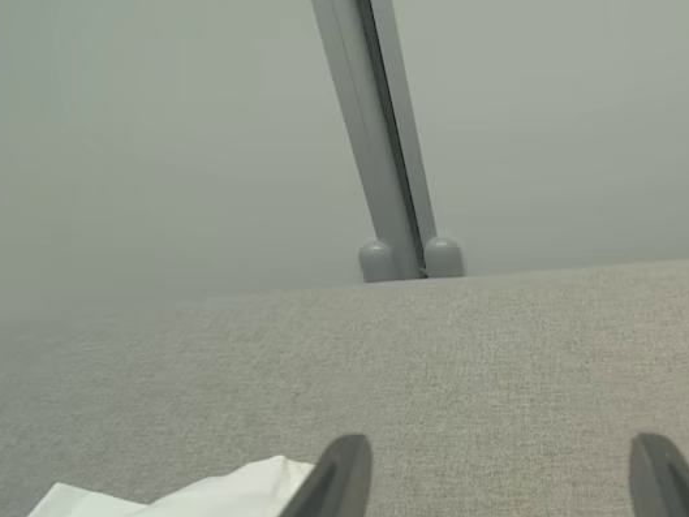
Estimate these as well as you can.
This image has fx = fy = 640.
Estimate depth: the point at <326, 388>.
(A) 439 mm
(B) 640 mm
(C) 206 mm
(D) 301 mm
(D) 301 mm
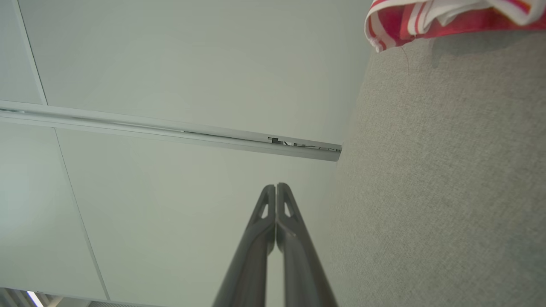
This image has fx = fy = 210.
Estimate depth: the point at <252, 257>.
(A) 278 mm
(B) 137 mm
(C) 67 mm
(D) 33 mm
(C) 67 mm
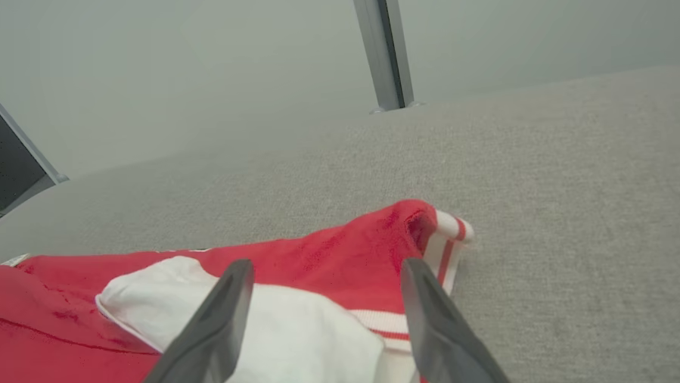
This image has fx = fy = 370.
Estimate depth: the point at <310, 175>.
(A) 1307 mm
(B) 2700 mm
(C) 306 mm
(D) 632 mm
(C) 306 mm
